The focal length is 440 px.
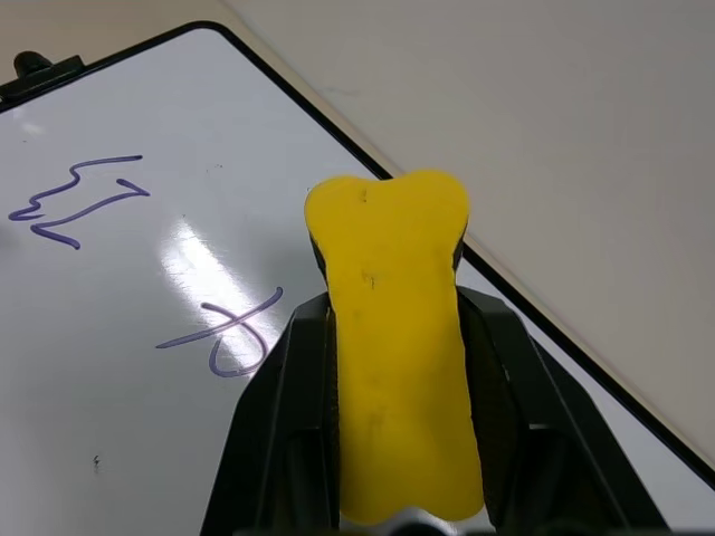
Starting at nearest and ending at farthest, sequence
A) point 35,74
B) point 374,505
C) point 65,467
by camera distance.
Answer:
point 374,505
point 65,467
point 35,74

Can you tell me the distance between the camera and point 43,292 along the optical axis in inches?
5.50

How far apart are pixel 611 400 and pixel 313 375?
12.1 centimetres

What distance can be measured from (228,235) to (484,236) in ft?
0.32

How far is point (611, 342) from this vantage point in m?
0.16

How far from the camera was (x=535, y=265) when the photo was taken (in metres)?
0.17

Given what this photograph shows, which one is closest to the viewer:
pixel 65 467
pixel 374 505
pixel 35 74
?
pixel 374 505

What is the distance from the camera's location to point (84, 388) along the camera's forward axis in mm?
128

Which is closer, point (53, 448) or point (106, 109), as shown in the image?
point (53, 448)

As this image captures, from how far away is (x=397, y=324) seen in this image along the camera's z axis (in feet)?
0.28

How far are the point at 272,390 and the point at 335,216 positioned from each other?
42mm

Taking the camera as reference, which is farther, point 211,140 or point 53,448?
point 211,140

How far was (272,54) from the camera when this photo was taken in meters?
0.20

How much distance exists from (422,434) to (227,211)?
11.3cm

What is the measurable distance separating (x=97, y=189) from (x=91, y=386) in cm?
7.2

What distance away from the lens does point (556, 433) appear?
6.1cm

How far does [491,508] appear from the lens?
7.2 centimetres

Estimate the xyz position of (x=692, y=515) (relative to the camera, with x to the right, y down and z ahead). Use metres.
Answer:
(0.097, 0.071, 0.125)

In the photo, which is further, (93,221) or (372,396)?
(93,221)

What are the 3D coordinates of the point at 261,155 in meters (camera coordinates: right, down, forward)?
(-0.035, -0.044, 0.173)

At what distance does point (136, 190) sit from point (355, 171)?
0.270 feet

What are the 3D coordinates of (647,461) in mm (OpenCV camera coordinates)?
(89, 58, 131)

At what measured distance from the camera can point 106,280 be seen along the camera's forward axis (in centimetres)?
14.4
